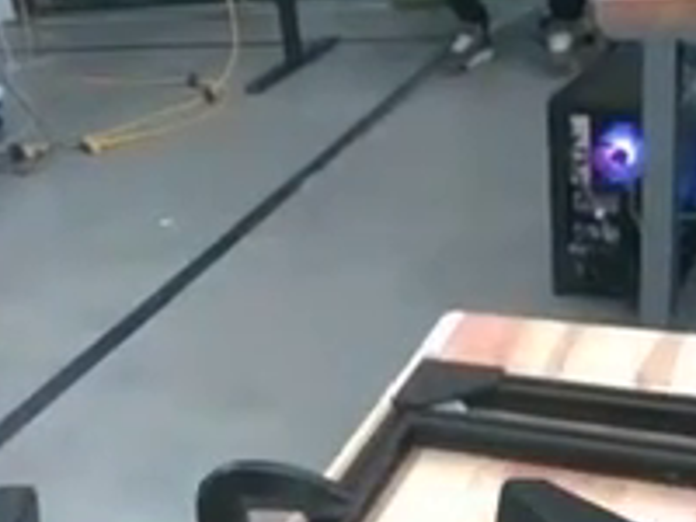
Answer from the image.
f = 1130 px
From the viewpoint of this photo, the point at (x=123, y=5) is 592.7 cm away.
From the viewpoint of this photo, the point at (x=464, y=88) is 478.1 cm away.
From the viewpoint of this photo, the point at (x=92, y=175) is 436.7 cm away.
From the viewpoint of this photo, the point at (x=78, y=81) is 560.5 cm away.
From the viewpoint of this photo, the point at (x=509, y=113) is 441.0 cm away.
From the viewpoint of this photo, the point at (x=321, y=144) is 432.4 cm away.
